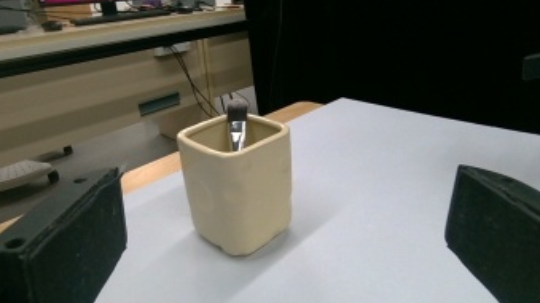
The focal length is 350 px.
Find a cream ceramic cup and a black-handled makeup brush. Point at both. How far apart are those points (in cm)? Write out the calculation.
Cream ceramic cup: pixel (238, 181), depth ≈ 27.4 cm
Black-handled makeup brush: pixel (236, 107), depth ≈ 33.3 cm
Offset in the image plane ≈ 6.7 cm
Depth offset = 33.3 − 27.4 = 5.9 cm
Distance = √(offset in the image plane² + depth offset²) = √(6.7² + 5.9²) = 8.9 cm
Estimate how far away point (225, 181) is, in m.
0.273
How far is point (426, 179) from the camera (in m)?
0.410
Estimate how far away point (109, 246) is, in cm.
8.5
